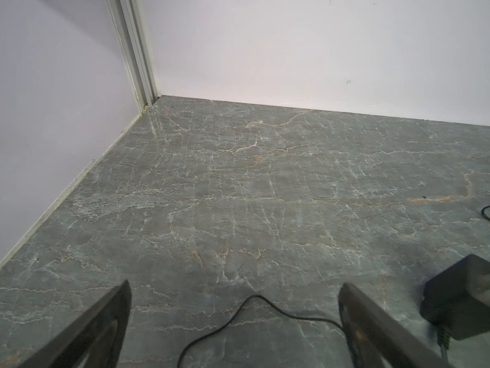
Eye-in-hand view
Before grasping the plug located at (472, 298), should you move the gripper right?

Yes.

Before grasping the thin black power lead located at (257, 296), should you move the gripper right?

Yes.

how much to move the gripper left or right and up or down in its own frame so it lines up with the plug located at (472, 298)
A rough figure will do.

Right: 16cm, down: 4cm.

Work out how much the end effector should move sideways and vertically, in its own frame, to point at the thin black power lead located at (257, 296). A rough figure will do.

Right: 3cm, down: 7cm.

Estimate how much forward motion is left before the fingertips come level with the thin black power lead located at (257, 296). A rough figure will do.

5cm.

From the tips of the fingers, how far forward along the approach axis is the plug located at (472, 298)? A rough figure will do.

2cm.

